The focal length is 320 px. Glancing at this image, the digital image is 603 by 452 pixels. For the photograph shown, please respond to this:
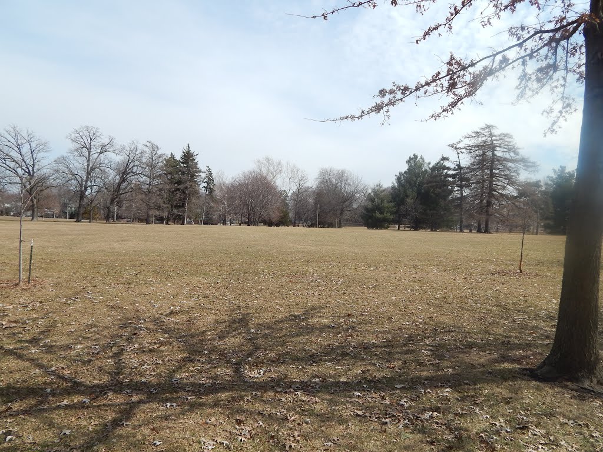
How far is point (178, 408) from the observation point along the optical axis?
3.63 meters

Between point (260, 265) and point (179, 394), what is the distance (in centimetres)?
907

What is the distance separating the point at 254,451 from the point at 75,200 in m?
83.2

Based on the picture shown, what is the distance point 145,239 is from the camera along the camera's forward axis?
21859 millimetres

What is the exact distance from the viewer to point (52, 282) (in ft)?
29.7

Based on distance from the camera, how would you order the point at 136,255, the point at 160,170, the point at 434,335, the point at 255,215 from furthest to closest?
the point at 255,215 → the point at 160,170 → the point at 136,255 → the point at 434,335

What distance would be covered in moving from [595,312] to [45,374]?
7.16 m

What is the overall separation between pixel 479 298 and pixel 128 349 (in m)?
8.68

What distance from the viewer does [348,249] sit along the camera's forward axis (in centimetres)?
1894

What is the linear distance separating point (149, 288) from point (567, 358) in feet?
29.8

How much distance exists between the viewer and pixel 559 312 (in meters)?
4.30

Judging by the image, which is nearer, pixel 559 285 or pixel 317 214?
pixel 559 285

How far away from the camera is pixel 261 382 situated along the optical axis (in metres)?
4.30

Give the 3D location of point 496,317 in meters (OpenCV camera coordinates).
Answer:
(4.46, 2.10, 7.42)

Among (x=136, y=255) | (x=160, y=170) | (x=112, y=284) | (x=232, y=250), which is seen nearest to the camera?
(x=112, y=284)

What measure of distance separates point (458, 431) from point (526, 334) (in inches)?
163

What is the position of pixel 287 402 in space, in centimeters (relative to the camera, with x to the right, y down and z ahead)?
(-16, 209, 381)

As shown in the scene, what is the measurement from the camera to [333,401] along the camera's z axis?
3.85 meters

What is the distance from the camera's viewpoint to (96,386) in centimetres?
407

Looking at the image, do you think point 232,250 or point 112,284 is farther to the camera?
point 232,250

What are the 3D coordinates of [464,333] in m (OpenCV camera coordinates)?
(3.19, 2.11, 6.33)

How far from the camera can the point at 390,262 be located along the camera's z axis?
14.4 metres

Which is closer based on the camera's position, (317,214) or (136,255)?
(136,255)
